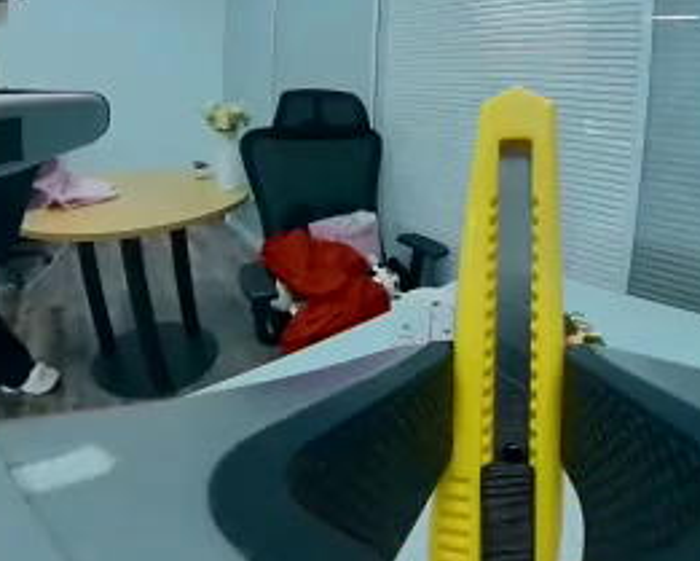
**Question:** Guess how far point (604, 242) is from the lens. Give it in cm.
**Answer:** ~88.4 centimeters

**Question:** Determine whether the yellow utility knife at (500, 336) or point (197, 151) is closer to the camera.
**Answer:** The yellow utility knife at (500, 336)

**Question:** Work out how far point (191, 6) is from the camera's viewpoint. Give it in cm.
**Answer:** ~283.9 centimeters

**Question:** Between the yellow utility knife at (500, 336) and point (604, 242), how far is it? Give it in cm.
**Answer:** ~97.6 centimeters

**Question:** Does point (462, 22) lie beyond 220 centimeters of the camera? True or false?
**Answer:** False

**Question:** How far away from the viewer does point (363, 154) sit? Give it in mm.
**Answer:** ~1494 millimeters

